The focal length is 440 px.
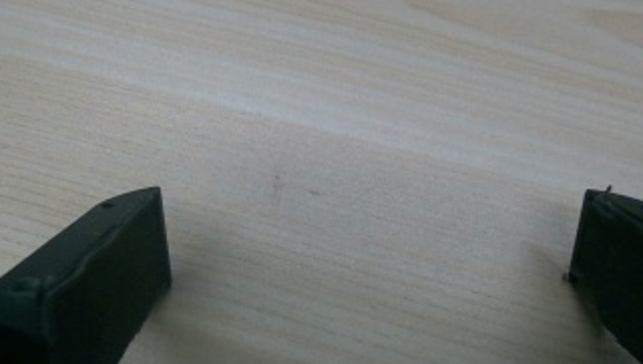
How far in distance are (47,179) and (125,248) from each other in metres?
0.059

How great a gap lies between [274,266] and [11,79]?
0.322 feet

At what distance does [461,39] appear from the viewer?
0.133 m

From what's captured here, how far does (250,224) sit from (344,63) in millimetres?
56

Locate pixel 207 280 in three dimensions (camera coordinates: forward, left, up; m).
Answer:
(0.101, 0.026, -0.023)

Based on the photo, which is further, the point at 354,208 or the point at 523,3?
the point at 523,3

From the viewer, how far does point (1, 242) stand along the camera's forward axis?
10.6 cm

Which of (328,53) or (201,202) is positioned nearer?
(201,202)

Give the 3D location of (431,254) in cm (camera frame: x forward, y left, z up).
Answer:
(10.3, -2.6, -1.7)

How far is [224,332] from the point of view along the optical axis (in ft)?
0.314

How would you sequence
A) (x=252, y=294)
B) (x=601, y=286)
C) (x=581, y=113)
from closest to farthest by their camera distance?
(x=601, y=286), (x=252, y=294), (x=581, y=113)

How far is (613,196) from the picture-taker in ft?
0.260

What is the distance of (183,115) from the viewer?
122 mm

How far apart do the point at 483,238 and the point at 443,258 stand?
1.1 cm

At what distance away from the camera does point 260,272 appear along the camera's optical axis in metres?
0.102

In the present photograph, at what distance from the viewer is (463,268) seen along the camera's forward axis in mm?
101

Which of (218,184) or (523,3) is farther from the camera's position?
(523,3)

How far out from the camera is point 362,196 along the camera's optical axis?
110 millimetres

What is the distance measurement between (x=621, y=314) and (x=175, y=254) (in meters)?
0.092

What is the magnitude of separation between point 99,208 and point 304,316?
48 millimetres

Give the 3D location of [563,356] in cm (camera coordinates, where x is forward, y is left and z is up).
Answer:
(9.2, -5.2, -3.7)

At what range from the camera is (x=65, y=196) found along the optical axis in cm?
11.2

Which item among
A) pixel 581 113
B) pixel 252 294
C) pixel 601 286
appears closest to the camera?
pixel 601 286
